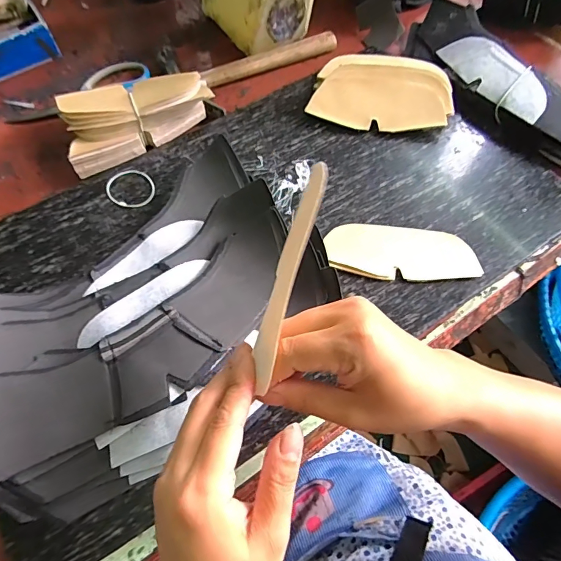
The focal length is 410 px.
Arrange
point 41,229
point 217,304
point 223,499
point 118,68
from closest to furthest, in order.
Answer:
point 223,499 → point 217,304 → point 41,229 → point 118,68

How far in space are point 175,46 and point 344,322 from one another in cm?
53.9

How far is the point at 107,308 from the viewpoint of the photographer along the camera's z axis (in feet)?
1.218

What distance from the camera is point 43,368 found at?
0.341 metres

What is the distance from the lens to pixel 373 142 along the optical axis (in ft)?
1.668

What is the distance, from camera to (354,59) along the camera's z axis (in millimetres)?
526

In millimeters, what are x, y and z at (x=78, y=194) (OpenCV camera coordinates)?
(-230, -98, 470)

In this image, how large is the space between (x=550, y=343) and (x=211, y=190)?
705 mm

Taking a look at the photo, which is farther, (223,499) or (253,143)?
(253,143)

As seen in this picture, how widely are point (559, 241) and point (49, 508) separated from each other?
1.847ft

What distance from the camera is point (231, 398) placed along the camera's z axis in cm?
23.0

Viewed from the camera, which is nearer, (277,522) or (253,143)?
(277,522)

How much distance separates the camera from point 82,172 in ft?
1.572

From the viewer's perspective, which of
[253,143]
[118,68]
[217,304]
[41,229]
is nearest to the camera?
[217,304]

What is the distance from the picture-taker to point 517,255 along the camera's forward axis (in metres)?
0.445

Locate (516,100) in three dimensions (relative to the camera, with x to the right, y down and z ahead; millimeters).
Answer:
(285, -217, 497)

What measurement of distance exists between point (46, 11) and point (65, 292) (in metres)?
0.480

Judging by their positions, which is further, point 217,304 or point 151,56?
point 151,56

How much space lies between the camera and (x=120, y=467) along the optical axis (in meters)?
0.339

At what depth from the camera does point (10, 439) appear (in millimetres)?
316

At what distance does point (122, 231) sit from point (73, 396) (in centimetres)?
18.7

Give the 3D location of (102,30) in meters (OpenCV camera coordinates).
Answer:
(-0.255, -0.358, 0.590)

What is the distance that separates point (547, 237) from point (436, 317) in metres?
0.169
